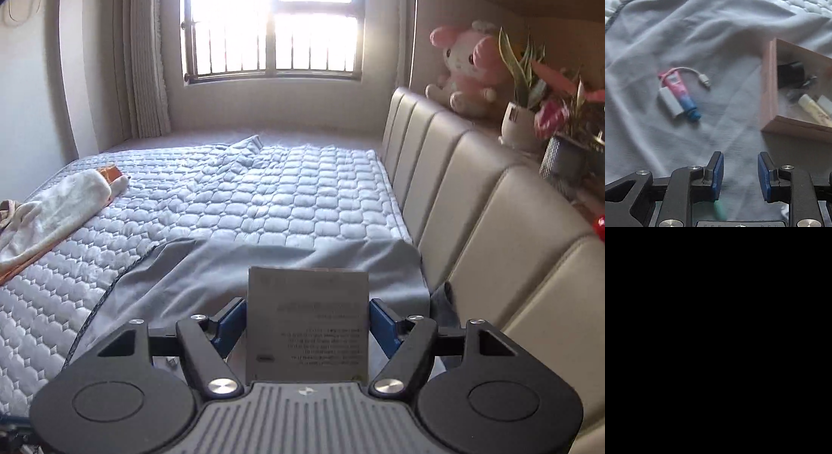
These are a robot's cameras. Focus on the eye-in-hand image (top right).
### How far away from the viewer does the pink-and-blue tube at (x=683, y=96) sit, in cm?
43.2 centimeters

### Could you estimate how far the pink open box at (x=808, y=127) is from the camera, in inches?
16.7 inches

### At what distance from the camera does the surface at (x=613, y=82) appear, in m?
0.408 meters

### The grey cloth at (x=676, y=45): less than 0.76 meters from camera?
Yes

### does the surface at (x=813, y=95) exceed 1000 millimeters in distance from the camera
No

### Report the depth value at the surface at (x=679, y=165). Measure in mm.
382 millimeters

